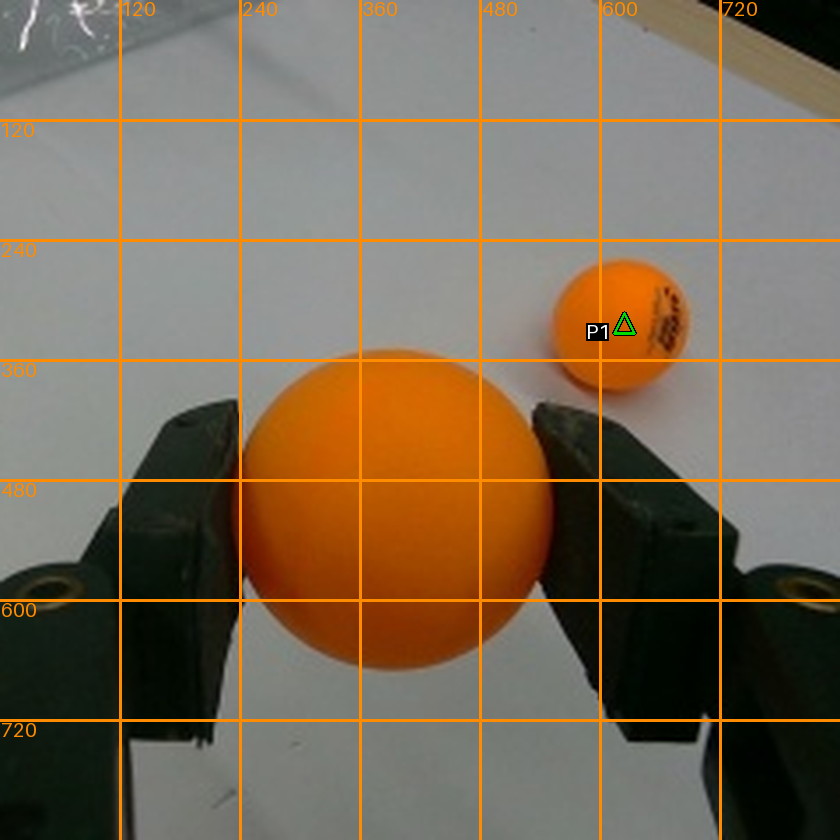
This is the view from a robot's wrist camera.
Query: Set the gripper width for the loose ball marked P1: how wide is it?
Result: around 38 mm
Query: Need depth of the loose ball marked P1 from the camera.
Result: around 219 mm
